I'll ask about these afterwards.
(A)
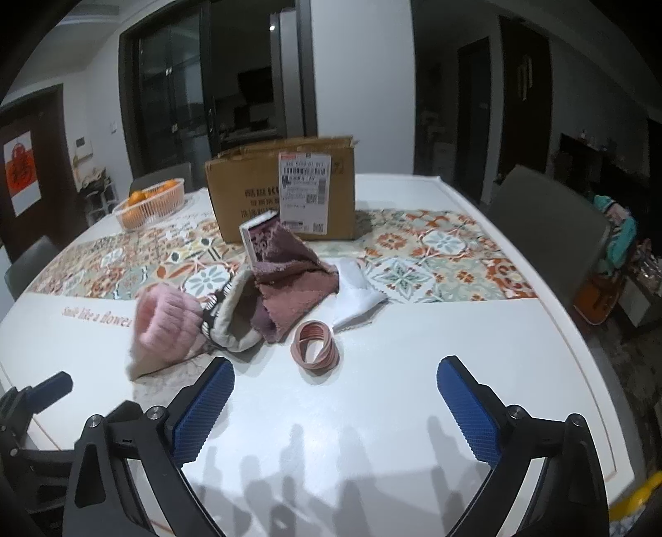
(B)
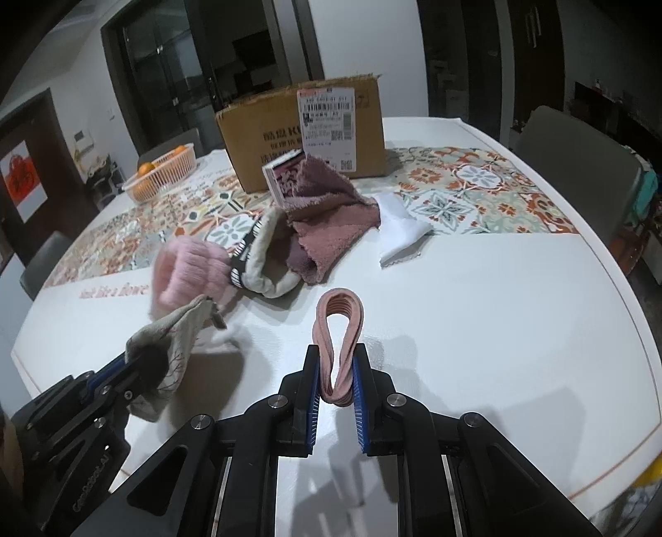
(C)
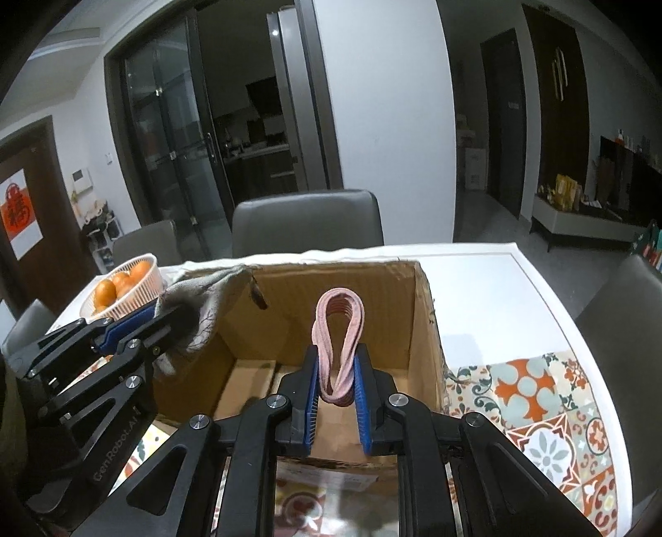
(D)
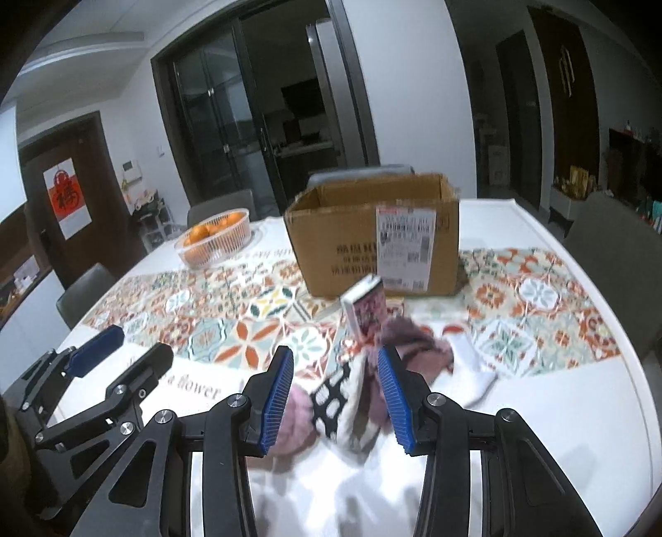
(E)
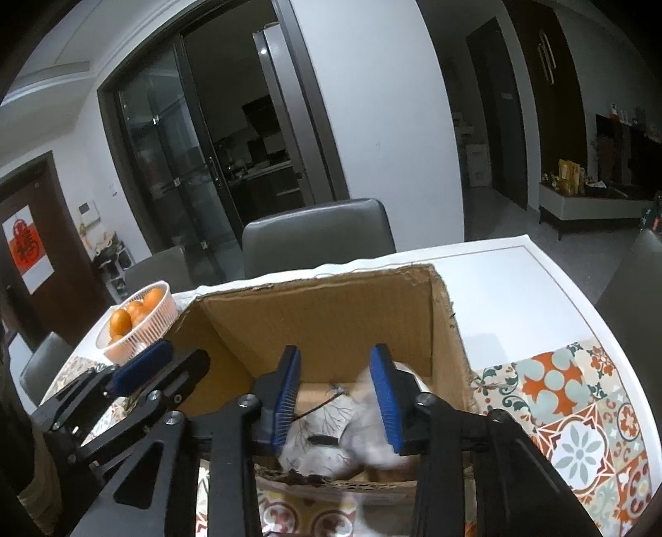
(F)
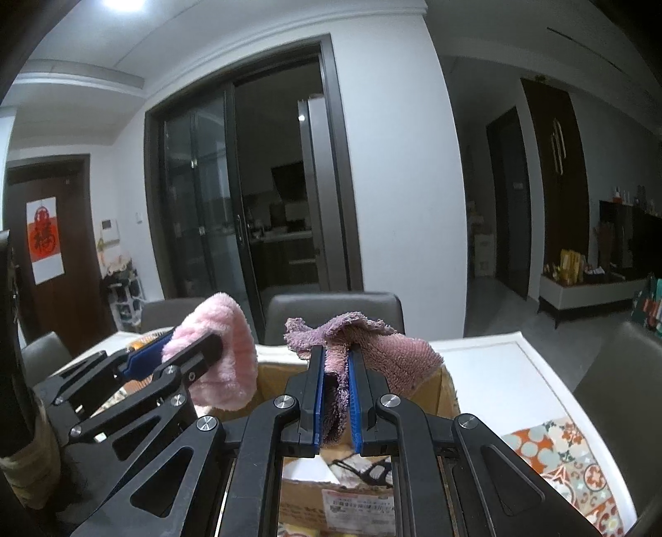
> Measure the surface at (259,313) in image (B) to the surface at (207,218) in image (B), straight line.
24.3 cm
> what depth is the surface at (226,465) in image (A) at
14.6 cm
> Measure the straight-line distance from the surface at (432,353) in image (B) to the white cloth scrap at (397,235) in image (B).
11.2 cm
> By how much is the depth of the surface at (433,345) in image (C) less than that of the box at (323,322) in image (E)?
9.6 cm
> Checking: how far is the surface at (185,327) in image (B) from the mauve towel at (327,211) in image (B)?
17.6 cm
